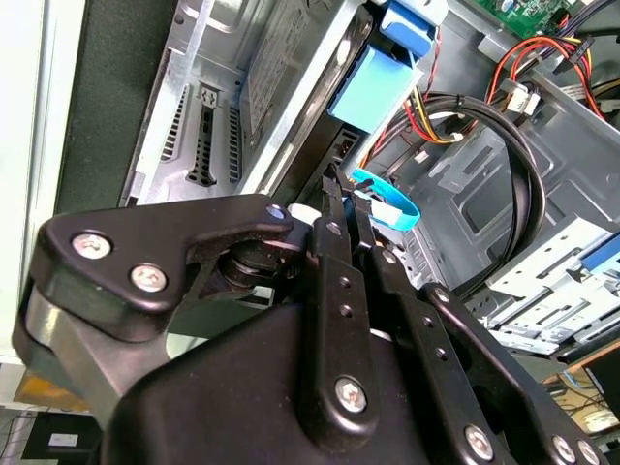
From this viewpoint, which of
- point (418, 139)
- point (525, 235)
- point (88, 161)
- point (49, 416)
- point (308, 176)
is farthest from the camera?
point (49, 416)

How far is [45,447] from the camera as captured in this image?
1939mm

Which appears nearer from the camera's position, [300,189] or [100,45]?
[100,45]

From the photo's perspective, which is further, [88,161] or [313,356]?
[88,161]

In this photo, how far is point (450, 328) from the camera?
0.351 ft

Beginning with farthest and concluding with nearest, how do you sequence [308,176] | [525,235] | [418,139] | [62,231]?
[418,139]
[525,235]
[308,176]
[62,231]

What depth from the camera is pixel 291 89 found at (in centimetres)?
13.5

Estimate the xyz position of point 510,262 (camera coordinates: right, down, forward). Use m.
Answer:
(0.114, 0.018, 0.216)

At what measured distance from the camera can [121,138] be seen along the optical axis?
4.47 inches

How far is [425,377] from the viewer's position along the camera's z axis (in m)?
0.078

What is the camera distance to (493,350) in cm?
10.3

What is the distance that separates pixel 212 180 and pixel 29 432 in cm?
249.2

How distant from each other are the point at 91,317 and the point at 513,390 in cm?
9.4

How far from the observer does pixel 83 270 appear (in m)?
0.064

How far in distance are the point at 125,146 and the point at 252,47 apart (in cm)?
17.9

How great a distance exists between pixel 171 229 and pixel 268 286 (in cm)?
3.9

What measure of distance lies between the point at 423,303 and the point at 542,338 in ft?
0.767

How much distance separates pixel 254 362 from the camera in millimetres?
70

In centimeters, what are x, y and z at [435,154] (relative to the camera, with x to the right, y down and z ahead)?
(11.2, -6.7, 33.7)

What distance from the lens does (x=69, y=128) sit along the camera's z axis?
0.109 meters

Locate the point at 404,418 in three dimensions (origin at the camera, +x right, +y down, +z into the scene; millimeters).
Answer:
(19, 36, 73)

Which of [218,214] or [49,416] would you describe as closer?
[218,214]

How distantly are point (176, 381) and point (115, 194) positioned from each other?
0.289ft
